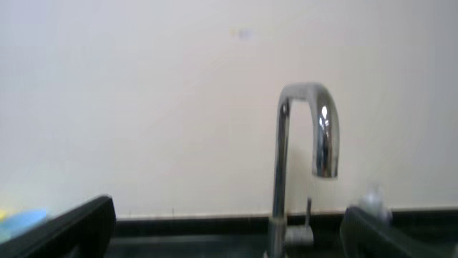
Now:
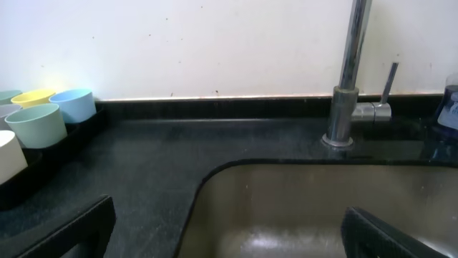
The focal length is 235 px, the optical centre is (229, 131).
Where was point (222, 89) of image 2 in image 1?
[177, 207]
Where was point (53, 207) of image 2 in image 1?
out of view
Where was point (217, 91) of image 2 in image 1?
[172, 208]
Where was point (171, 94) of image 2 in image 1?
[129, 212]
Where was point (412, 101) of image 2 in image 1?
[331, 218]
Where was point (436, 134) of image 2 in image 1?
hidden
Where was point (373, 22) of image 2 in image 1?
[294, 158]
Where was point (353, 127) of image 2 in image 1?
[288, 244]
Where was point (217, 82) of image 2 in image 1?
[173, 199]
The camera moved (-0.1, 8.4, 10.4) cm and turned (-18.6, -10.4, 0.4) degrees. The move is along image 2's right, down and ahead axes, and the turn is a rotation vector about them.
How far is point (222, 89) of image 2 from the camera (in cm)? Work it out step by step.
In image 1: (177, 207)
Lens distortion: small
With the camera's turn undone = (177, 207) rotated by (18.6, 10.4, -0.4) degrees = (222, 127)
Shift in y = 127 - 89 = 38 px
Pixels from centre = 127 - 131 = -4 px
Depth = (focal length * move down - pixels from centre * move ahead) / shift = (235 * 8.4 - (-4) * 10.4) / 38 = (1974 - (-41.6)) / 38 = 2015.6 / 38 = 53.0 cm
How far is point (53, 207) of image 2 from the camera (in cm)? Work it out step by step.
In image 1: out of view, so can't triangulate
Estimated depth ~ 31.8 cm
